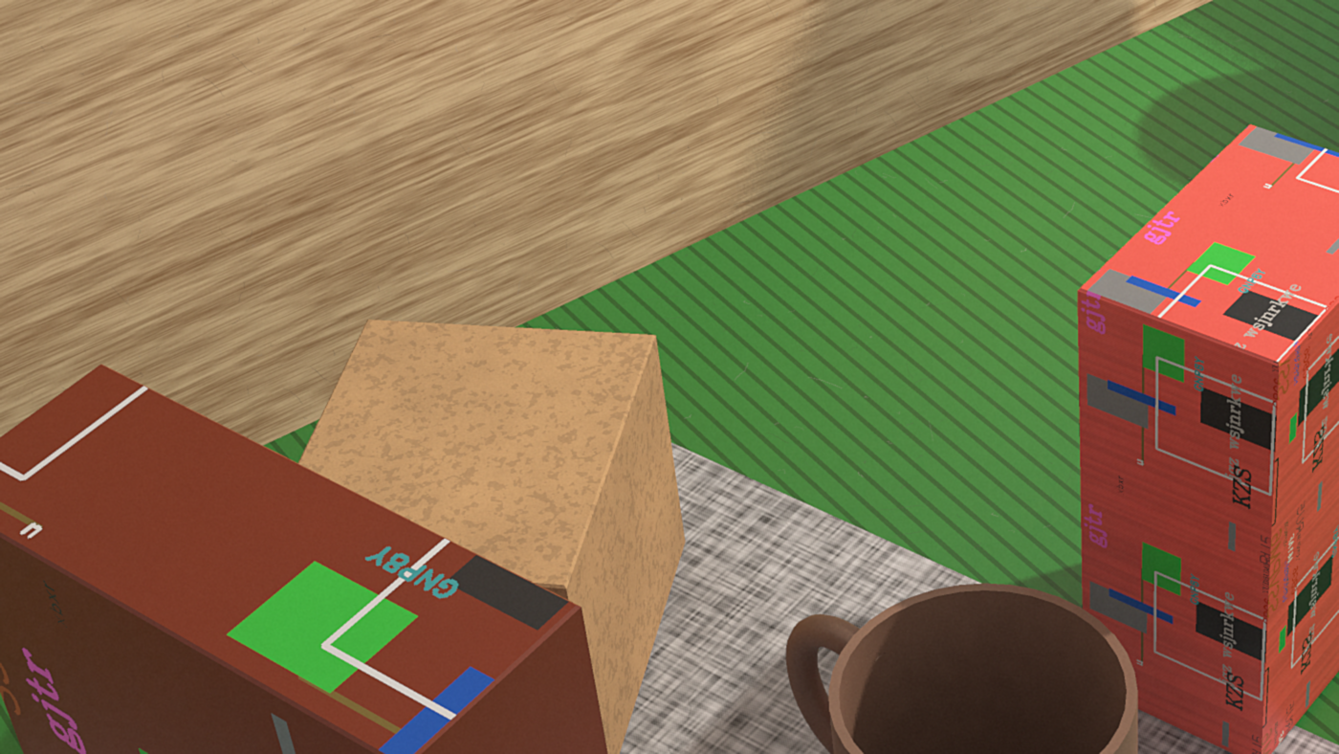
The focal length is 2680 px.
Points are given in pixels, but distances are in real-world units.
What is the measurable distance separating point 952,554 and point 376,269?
0.454 metres

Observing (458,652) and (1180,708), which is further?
(1180,708)

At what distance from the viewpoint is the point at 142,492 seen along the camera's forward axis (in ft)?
2.166

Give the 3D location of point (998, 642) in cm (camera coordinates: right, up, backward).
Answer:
(9.8, -7.9, -80.2)

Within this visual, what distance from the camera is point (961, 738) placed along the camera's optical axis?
0.829 metres

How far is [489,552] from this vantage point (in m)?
0.813

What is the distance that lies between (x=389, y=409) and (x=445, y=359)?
0.029m

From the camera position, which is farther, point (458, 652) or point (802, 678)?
point (802, 678)

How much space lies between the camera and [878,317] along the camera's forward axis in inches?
40.85

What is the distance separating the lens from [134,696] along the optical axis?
0.656 m

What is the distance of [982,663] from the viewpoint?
2.652 ft

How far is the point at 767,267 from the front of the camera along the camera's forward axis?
3.511ft

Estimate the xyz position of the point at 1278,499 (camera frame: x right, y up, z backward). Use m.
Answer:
(0.175, -0.035, -0.770)

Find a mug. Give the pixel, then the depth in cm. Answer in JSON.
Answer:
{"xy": [967, 677], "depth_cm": 81.3}

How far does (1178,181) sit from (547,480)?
0.366m

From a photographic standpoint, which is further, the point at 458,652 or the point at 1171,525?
the point at 1171,525

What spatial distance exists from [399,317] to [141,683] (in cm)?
68.1

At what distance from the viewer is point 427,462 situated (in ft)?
2.785
